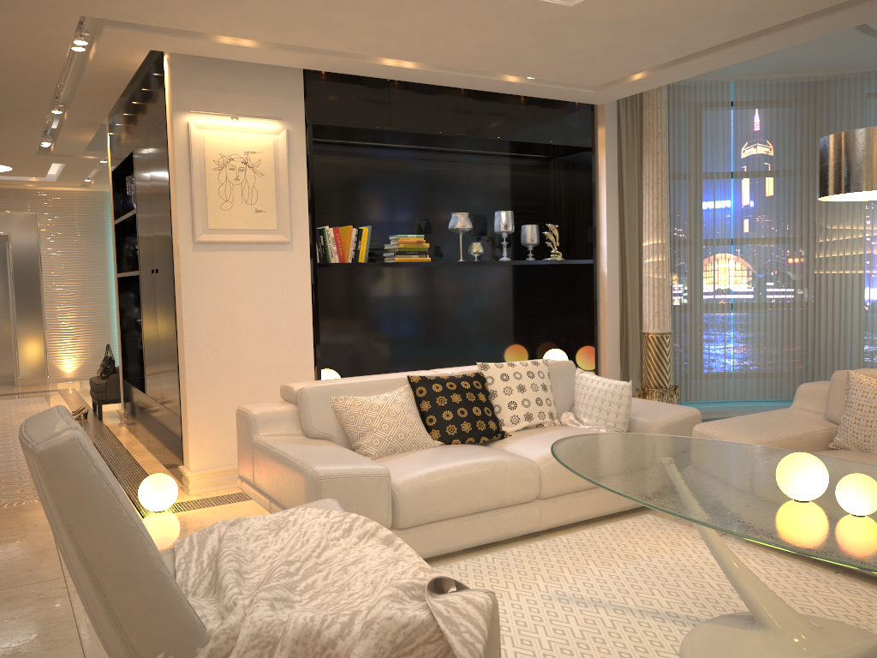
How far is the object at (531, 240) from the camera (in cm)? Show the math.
Endpoints: (530, 224), (530, 260)
True span ≈ 30.7 cm
Span in pixels = 260 - 224 = 36 px
Focal length ≈ 760 px
Depth = focal length · true span / span in pixels = 760 · 30.7 / 36 = 648.1 cm
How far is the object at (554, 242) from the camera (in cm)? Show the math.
Endpoints: (549, 223), (555, 260)
True span ≈ 30.0 cm
Span in pixels = √((555 - 549)² + (260 - 223)²) = 37 px
Depth = focal length · true span / span in pixels = 760 · 30.0 / 37 = 616.2 cm
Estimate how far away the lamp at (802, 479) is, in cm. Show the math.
Endpoints: (775, 476), (828, 476)
True span ≈ 16.0 cm
Span in pixels = 828 - 775 = 53 px
Depth = focal length · true span / span in pixels = 760 · 16.0 / 53 = 229.4 cm
